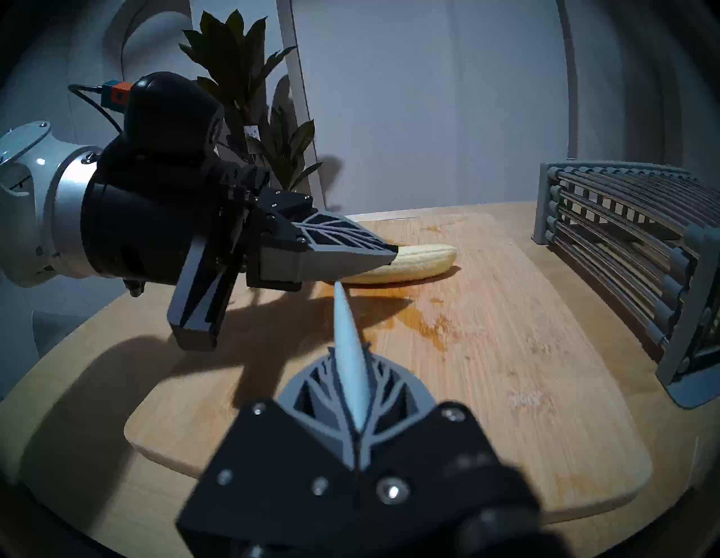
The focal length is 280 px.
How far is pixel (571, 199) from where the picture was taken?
22.4 centimetres
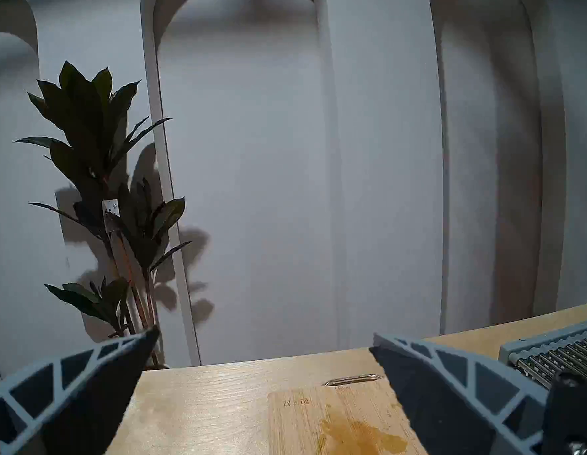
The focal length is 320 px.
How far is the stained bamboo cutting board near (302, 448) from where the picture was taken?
33.7 centimetres
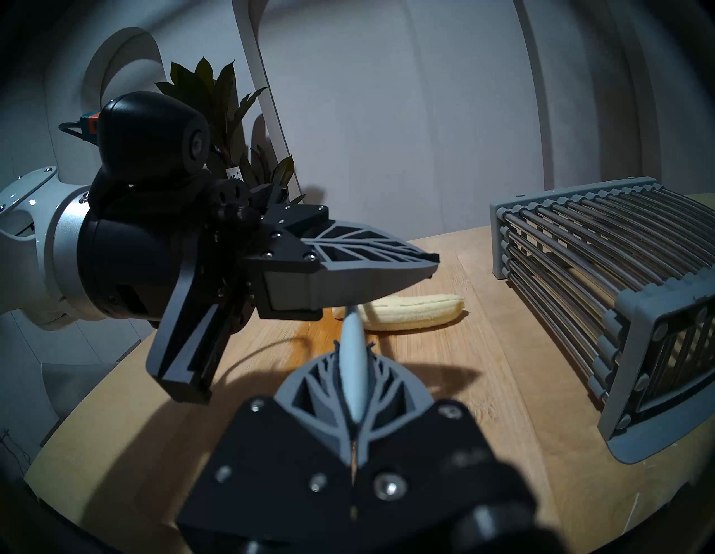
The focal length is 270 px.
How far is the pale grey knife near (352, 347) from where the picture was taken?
10.2 centimetres
